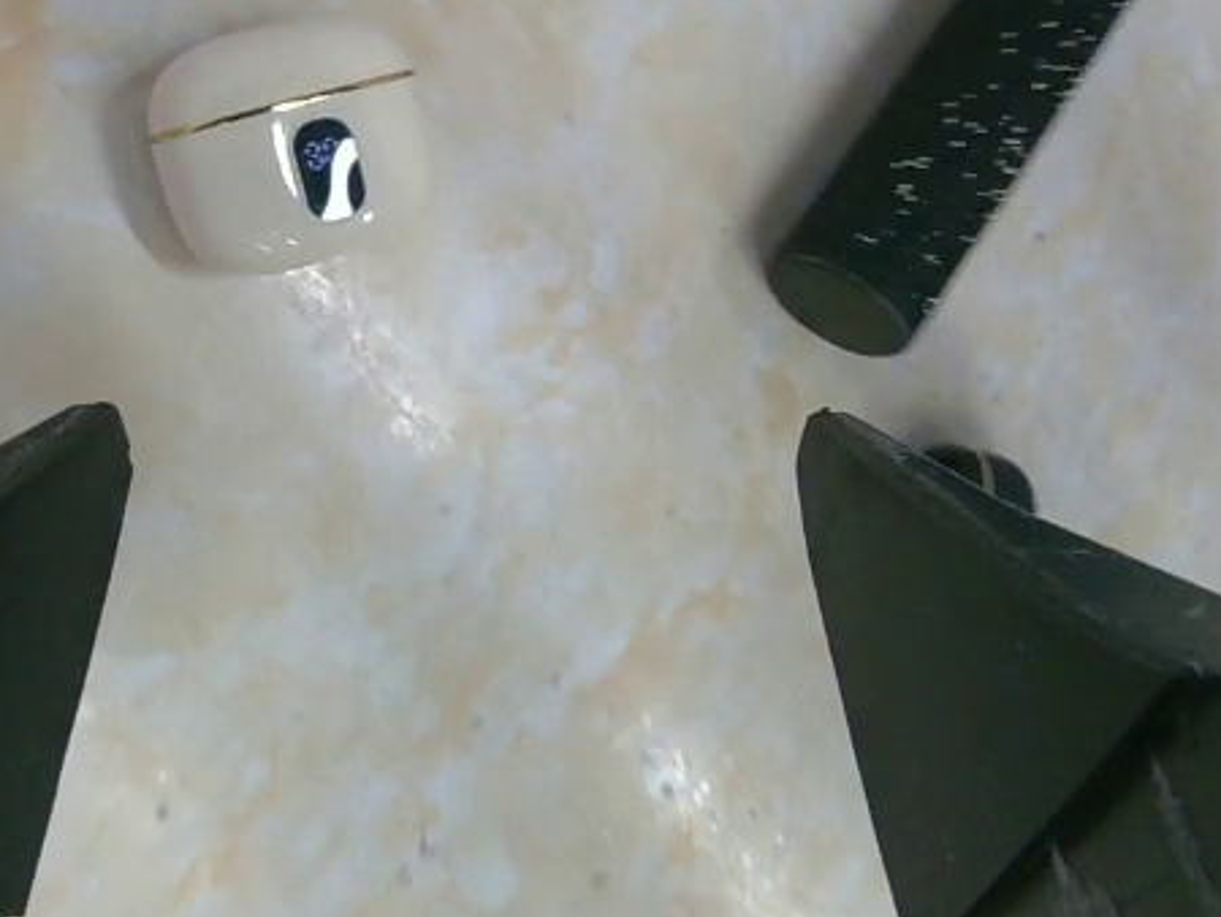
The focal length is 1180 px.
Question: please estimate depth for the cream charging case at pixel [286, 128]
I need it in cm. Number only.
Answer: 21.3

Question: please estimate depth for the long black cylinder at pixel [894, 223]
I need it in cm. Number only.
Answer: 27.8

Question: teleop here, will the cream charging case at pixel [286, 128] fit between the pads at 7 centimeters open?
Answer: yes

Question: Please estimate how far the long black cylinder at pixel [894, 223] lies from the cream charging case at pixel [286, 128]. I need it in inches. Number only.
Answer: 5.9

